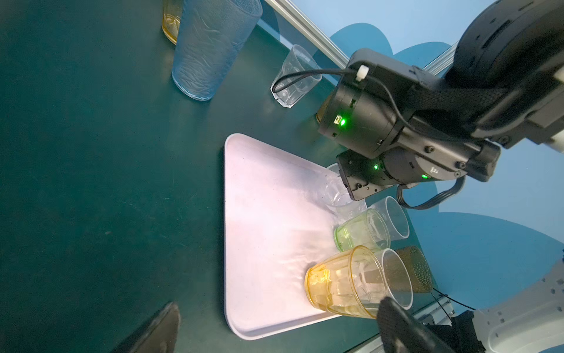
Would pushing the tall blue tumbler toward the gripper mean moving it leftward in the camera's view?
No.

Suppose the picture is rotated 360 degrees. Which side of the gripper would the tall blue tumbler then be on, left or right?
Left.

